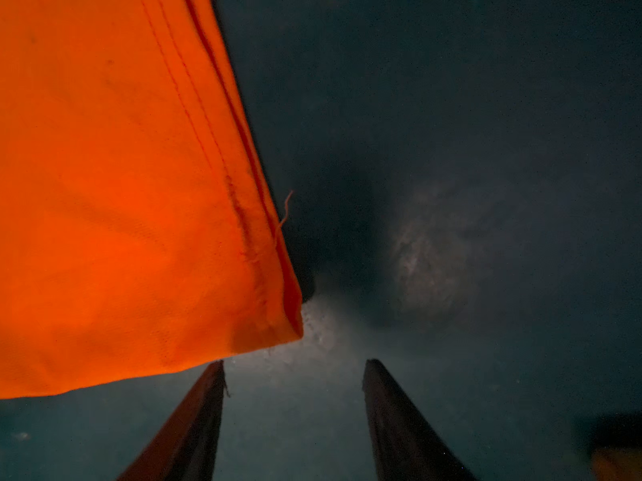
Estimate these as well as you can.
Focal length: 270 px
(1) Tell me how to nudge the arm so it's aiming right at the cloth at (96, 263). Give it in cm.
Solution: 8.4 cm left, 2.0 cm up
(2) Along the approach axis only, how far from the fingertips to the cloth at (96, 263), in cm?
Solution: 3.9 cm
